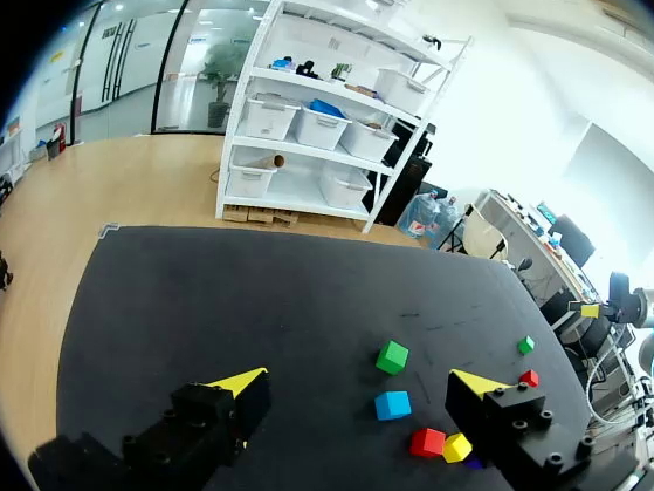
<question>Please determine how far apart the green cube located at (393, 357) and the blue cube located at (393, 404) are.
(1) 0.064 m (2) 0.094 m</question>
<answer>1</answer>
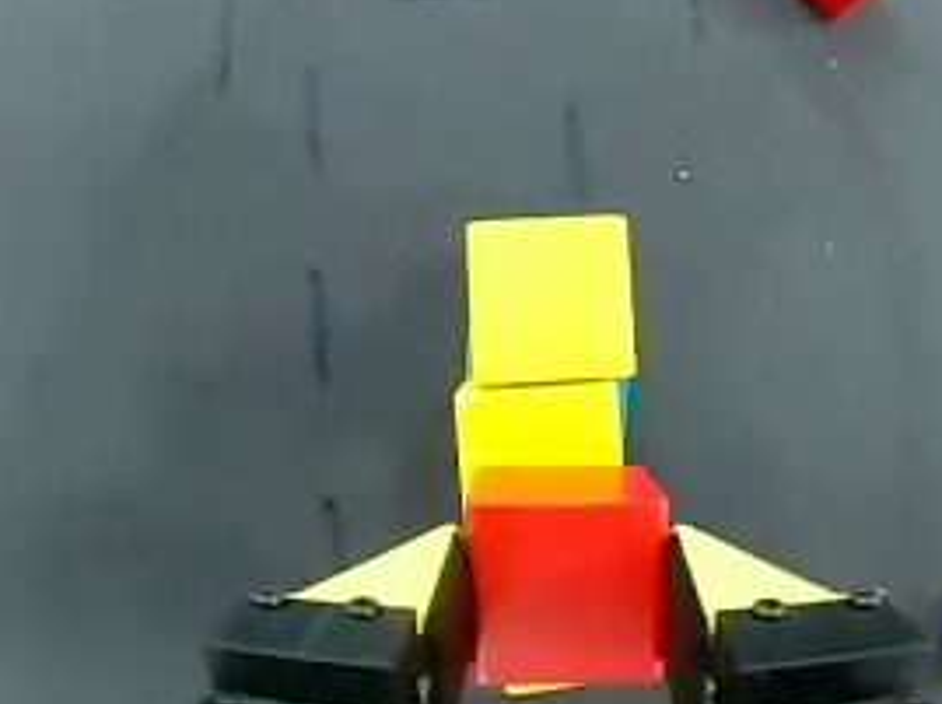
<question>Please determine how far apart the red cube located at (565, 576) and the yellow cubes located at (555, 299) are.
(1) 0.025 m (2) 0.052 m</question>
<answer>2</answer>
